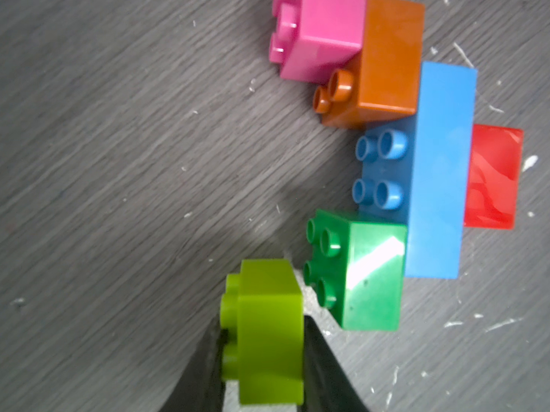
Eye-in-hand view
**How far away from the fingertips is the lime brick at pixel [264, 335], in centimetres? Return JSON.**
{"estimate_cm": 2.4}

